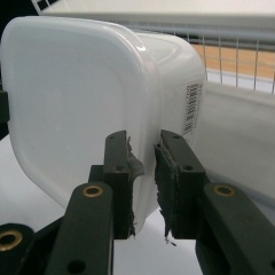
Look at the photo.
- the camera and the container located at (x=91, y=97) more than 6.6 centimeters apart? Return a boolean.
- true
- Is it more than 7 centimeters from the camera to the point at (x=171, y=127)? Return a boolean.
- true
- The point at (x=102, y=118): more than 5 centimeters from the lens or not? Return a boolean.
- true
